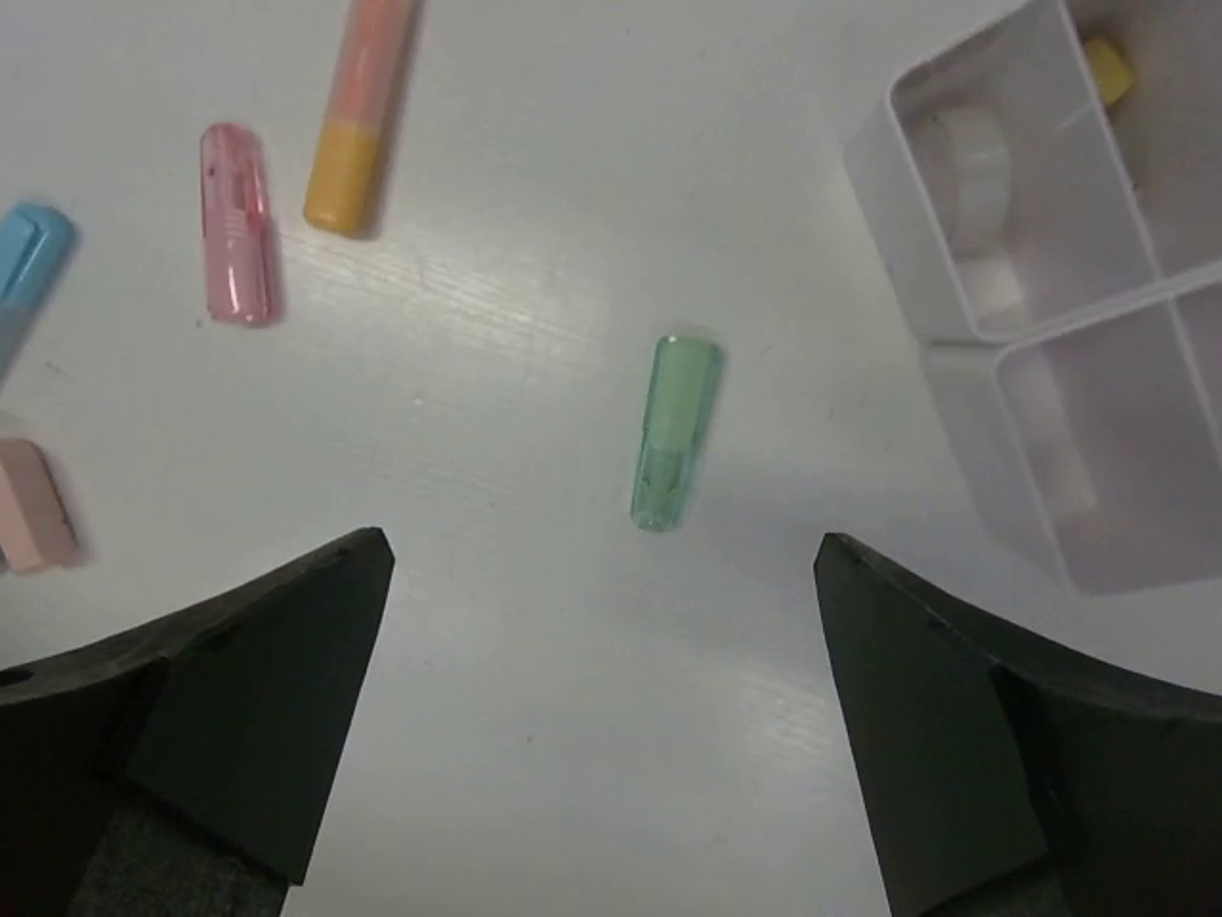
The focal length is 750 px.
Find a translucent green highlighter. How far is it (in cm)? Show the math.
Pixel: (684, 363)
Edge pixels: (655, 529), (693, 338)
Size in the image = sqrt((693 - 655)**2 + (529 - 338)**2) = 195 px
Real size ~ 8.4 cm
Depth = focal length * real size / size in the image = 750 * 8.4 / 195 = 32.3 cm
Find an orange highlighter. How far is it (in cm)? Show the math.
Pixel: (350, 144)
Edge pixels: (329, 107), (385, 119)
Size in the image = sqrt((385 - 329)**2 + (119 - 107)**2) = 57 px
Real size ~ 2.3 cm
Depth = focal length * real size / size in the image = 750 * 2.3 / 57 = 30.3 cm
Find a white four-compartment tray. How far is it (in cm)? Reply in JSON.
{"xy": [1020, 344], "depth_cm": 23.8}
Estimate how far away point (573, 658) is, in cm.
34.4
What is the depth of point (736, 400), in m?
0.324
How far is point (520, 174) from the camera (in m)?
0.319
